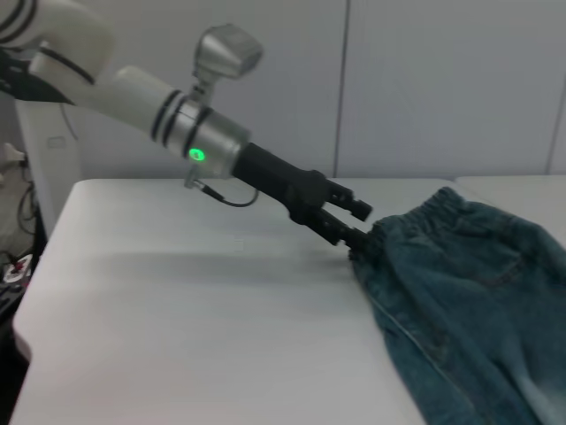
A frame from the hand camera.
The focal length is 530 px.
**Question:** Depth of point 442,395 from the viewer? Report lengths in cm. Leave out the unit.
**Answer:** 37.2

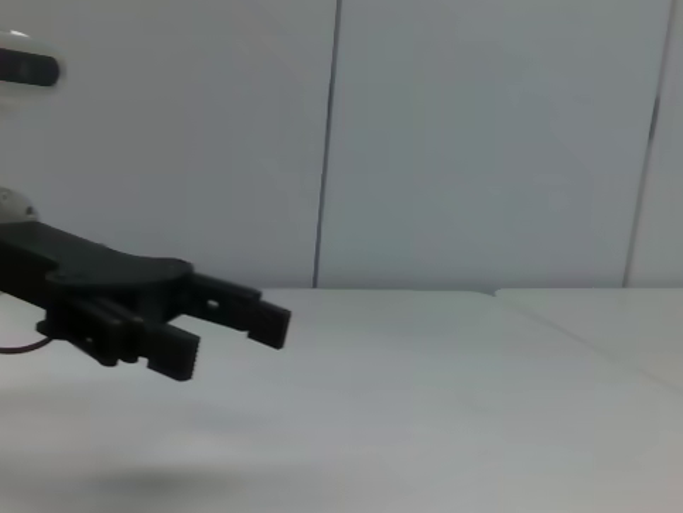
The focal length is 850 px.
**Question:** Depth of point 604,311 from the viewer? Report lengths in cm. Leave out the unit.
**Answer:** 93.7

